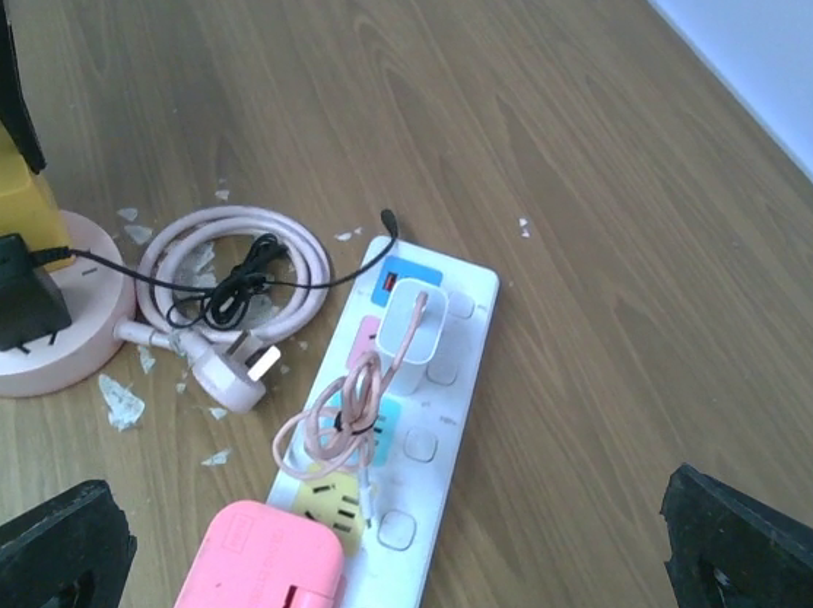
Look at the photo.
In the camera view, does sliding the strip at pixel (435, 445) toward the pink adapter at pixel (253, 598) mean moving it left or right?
Left

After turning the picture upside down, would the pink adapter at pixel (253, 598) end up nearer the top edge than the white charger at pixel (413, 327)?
Yes

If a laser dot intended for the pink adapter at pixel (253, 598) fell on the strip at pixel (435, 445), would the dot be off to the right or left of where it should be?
Right

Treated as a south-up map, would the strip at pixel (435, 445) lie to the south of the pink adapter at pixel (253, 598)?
Yes

